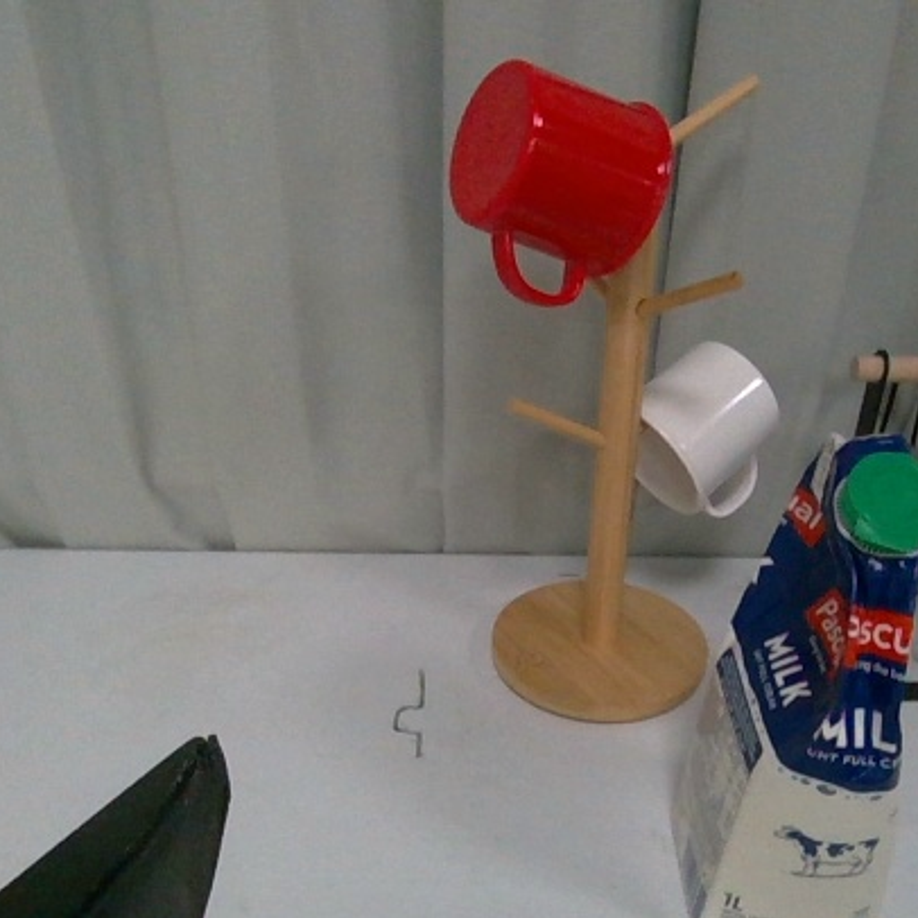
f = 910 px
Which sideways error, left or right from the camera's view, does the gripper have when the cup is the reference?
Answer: left
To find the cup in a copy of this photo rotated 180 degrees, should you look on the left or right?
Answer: left
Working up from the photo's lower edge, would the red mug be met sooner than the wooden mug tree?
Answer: no
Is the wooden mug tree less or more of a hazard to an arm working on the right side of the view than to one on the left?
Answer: more
